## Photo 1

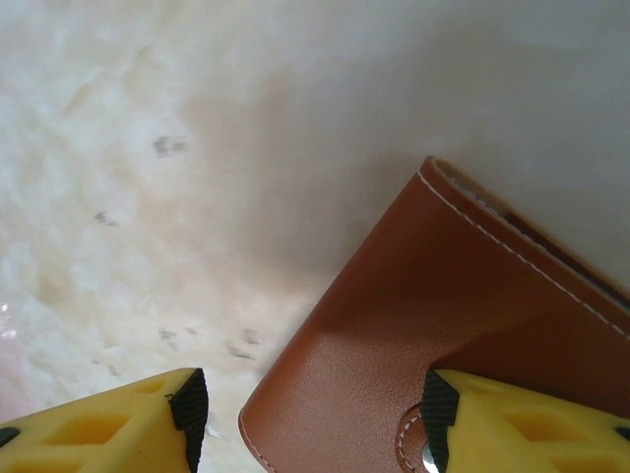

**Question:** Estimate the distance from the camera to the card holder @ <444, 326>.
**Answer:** roughly 3.4 in

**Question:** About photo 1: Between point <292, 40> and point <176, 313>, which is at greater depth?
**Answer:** point <176, 313>

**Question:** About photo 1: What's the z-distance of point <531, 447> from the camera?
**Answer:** roughly 2.3 in

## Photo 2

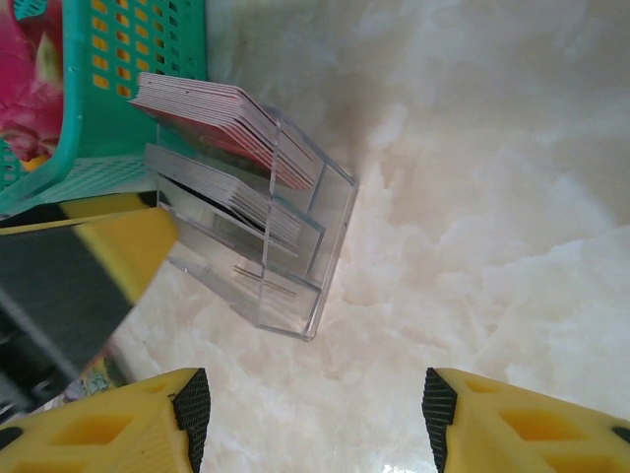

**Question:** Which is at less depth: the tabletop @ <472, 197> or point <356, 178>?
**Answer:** the tabletop @ <472, 197>

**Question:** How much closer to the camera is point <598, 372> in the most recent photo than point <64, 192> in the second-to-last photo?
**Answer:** 1.1 in

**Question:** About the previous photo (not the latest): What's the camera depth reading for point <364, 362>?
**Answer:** roughly 3.9 in

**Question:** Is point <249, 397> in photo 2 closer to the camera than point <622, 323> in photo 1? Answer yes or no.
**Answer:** no

